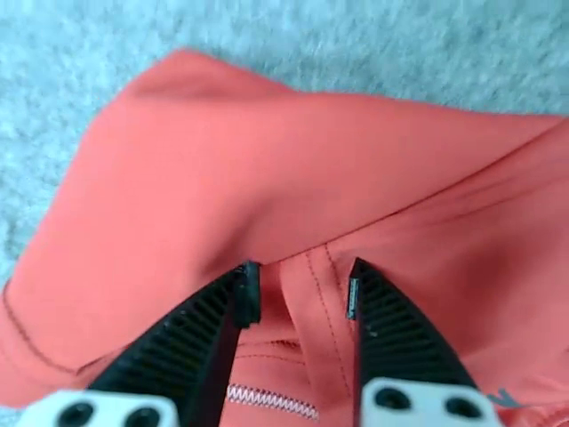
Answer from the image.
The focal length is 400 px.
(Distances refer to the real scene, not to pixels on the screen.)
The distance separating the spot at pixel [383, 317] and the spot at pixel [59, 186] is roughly 10.6 cm.
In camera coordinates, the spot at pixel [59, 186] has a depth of 13.1 cm.
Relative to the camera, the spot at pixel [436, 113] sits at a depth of 11.7 cm.
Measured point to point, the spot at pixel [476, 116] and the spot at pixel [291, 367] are 9.9 cm apart.
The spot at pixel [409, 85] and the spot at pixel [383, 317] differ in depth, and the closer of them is the spot at pixel [383, 317].
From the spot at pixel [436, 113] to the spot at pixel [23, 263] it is 13.8 cm.
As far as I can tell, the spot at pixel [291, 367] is 14.0 cm from the camera.
